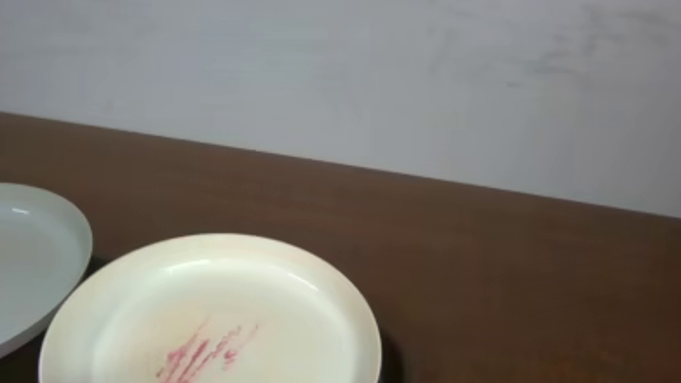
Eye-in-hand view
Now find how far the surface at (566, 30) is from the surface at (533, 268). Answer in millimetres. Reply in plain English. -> The distance separating the surface at (533, 268) and the surface at (566, 30) is roughly 246 mm.
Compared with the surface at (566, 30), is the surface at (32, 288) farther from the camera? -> Nope.
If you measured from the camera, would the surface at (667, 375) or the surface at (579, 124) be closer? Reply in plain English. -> In the comparison between the surface at (667, 375) and the surface at (579, 124), the closer to the camera is the surface at (667, 375).
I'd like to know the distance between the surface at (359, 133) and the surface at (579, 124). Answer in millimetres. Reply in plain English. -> The distance from the surface at (359, 133) to the surface at (579, 124) is 229 mm.
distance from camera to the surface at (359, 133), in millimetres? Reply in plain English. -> The depth of the surface at (359, 133) is 638 mm.
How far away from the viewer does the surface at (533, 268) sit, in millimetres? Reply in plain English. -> In this image, the depth of the surface at (533, 268) is roughly 476 mm.
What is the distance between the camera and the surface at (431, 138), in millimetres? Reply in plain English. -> In this image, the depth of the surface at (431, 138) is roughly 632 mm.
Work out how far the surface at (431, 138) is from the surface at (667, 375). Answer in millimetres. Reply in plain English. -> Straight-line distance, the surface at (431, 138) to the surface at (667, 375): 333 mm.
